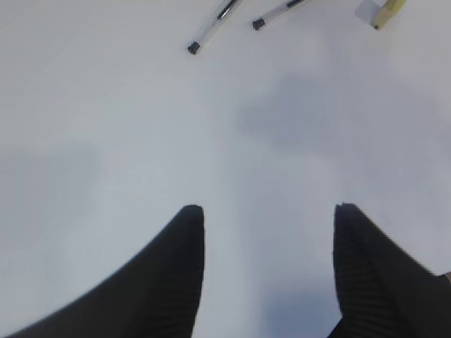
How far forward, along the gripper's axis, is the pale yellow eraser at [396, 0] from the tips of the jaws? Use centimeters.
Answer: Around 26.9cm
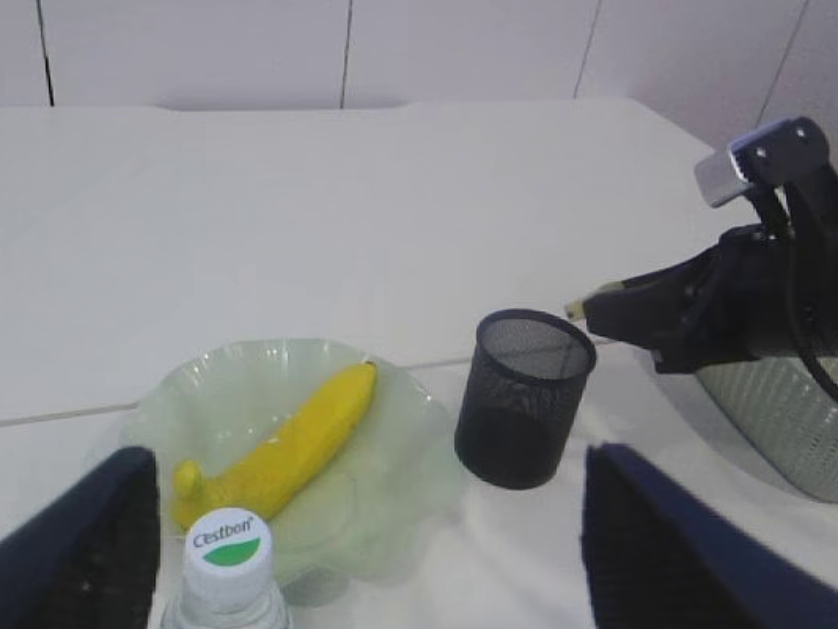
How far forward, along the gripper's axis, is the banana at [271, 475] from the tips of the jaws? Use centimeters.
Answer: Around 32.3cm
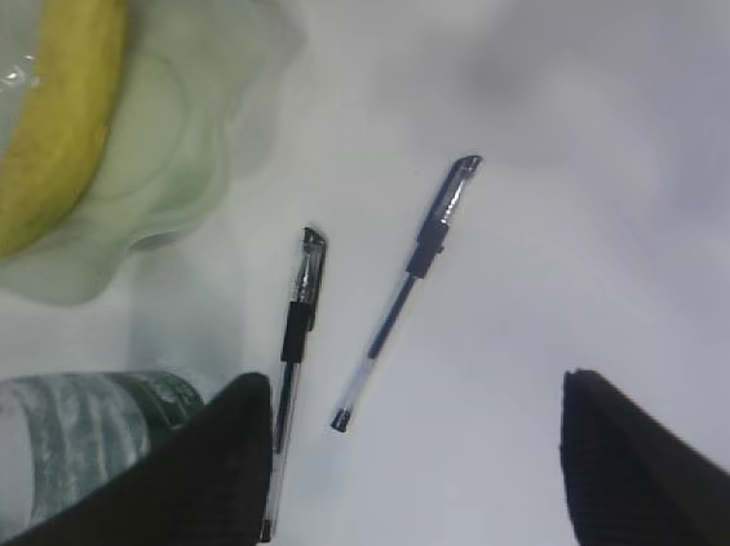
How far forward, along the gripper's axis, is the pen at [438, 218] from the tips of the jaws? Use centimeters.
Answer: Around 20.2cm
